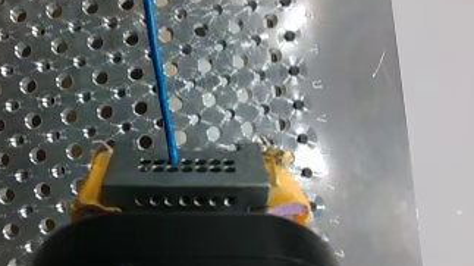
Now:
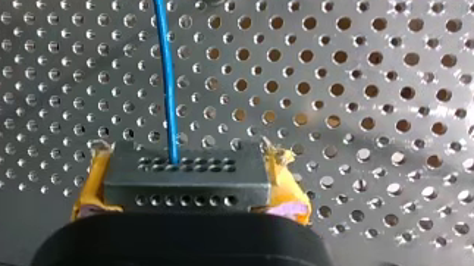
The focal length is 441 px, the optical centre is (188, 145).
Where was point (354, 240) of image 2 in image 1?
out of view
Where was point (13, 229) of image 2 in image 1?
out of view
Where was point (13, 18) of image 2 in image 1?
out of view
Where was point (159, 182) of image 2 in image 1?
moved
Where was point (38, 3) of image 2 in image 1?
out of view
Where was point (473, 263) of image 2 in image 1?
out of view
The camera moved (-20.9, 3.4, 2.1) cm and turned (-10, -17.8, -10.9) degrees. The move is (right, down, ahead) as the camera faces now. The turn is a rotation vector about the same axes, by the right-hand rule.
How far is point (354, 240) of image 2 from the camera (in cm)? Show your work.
In image 1: out of view, so can't triangulate
Estimated depth ≈ 30.5 cm
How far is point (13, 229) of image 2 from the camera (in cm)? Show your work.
In image 1: out of view, so can't triangulate
Estimated depth ≈ 38.8 cm
